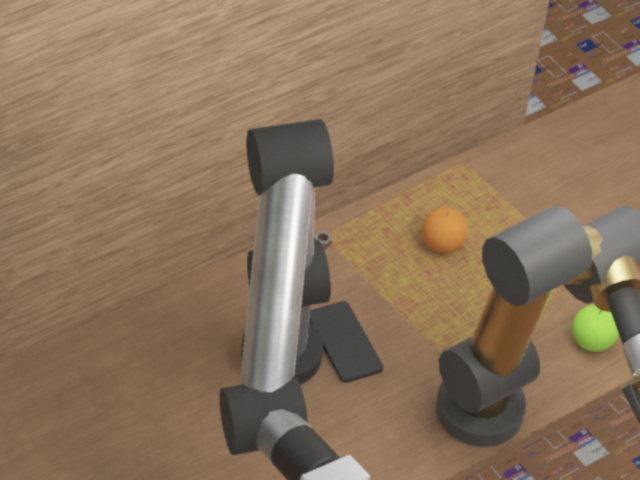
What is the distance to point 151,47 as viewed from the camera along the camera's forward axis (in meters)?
3.148

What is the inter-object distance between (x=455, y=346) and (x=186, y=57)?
0.681 m

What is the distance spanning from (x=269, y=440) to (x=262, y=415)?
36 mm

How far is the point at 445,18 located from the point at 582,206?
469 mm

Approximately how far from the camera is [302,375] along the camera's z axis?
2996 millimetres

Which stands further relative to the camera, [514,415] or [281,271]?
[514,415]

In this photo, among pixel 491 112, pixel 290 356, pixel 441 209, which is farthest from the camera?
pixel 491 112

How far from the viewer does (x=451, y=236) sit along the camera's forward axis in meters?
3.164

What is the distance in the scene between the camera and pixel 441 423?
297.7 centimetres

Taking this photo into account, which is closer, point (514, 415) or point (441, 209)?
point (514, 415)

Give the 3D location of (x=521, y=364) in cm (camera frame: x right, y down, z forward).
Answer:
(28.8, 17.8, 289.0)

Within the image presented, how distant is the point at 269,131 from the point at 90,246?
0.740 metres

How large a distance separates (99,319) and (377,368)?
430mm

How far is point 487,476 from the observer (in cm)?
387.9

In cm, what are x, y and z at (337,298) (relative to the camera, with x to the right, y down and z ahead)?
(2.7, 9.1, 313.3)

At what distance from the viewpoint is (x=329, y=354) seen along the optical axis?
3048 mm

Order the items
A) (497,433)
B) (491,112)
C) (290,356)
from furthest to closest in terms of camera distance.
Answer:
(491,112) → (497,433) → (290,356)

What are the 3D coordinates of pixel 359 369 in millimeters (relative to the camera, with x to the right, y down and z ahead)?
(59, 195, 3033)

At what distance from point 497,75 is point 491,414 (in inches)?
39.46

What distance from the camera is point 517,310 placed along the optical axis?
8.963ft

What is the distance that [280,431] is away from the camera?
266.4 centimetres

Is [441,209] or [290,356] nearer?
[290,356]

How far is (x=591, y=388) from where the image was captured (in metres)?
3.050
